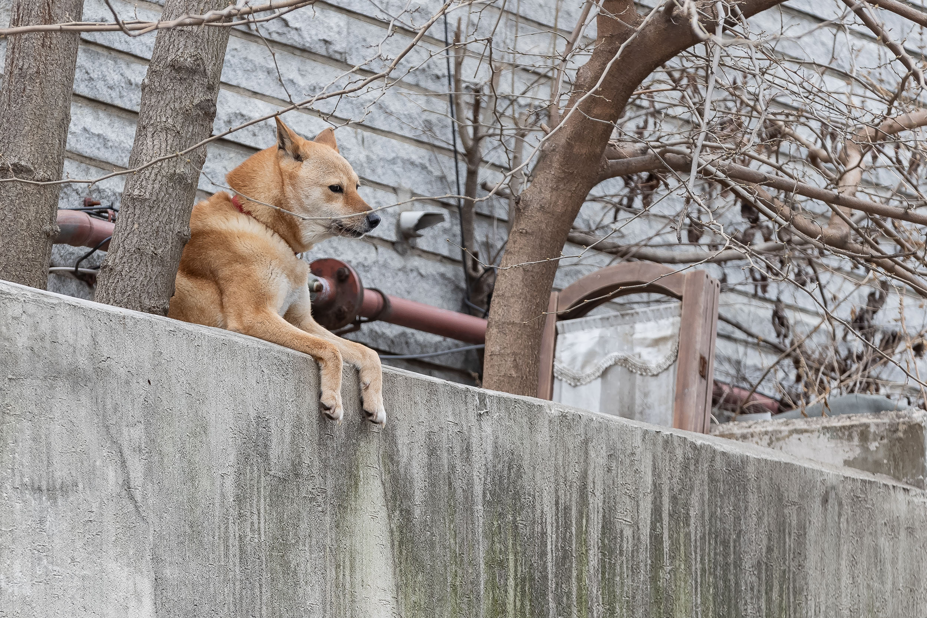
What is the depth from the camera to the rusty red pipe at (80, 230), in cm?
865.6
